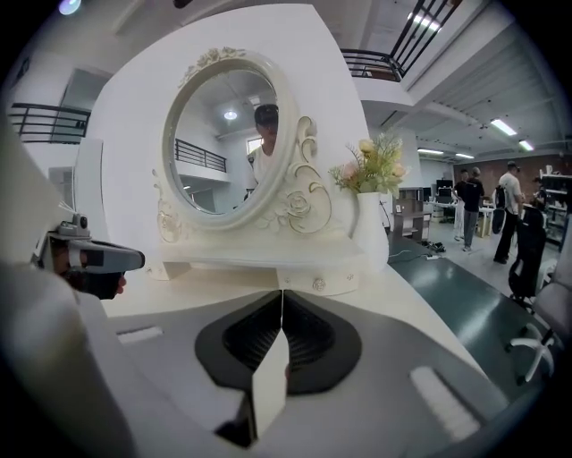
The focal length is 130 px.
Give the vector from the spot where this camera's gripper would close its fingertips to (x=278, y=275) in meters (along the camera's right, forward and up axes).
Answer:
(-0.004, 0.178, -0.058)

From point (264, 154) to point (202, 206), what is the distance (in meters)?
0.27

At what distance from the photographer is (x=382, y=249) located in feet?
0.93

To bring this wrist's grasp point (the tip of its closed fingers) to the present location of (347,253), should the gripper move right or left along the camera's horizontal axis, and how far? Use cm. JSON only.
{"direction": "right", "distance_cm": 13.3}

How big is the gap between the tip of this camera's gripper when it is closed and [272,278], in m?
0.26

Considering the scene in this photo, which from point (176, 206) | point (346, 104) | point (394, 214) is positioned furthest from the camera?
point (394, 214)

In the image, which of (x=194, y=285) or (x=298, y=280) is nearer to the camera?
(x=298, y=280)

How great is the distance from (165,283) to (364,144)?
679mm

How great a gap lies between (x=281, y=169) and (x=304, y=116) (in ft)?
0.52

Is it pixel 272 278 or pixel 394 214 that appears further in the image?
pixel 394 214

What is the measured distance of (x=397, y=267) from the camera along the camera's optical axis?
146.6cm

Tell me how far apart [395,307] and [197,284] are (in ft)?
1.58

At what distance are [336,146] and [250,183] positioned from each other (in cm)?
26.7

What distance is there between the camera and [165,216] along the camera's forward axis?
17.23 inches

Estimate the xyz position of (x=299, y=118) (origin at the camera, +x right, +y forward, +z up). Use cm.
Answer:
(4.3, 30.0, 27.8)

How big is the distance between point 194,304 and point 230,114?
57.8 cm

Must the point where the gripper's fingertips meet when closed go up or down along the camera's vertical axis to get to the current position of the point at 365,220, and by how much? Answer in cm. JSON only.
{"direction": "up", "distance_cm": 6.3}

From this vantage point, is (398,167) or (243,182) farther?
(243,182)

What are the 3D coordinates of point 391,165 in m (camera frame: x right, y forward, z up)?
(0.233, 0.231, 0.126)

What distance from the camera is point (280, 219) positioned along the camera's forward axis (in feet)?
1.22

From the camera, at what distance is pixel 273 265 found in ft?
0.83

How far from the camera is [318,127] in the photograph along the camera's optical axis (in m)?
0.32

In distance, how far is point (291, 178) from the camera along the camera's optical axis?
345 mm

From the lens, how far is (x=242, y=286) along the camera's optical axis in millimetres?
325

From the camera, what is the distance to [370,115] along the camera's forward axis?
182.4cm

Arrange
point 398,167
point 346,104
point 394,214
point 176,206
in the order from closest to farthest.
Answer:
point 398,167 → point 346,104 → point 176,206 → point 394,214

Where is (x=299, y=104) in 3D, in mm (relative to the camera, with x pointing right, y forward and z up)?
(46, 303, 336)
